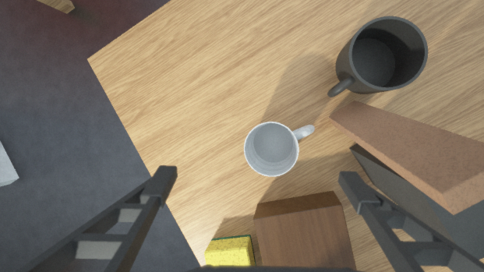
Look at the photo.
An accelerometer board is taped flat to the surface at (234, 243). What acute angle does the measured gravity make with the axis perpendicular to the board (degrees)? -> 90°
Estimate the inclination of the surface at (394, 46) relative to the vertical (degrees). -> 1°
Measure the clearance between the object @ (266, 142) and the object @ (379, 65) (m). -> 0.043 metres
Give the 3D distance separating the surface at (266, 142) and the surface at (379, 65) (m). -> 0.196 metres
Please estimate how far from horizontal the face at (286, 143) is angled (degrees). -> 0°
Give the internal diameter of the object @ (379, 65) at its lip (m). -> 0.078 metres
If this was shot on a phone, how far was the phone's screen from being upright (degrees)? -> 79°
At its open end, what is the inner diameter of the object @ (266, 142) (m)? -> 0.068 metres
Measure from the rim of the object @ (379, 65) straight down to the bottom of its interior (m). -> 0.072 metres
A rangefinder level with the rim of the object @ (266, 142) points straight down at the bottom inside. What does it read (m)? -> 0.065 metres
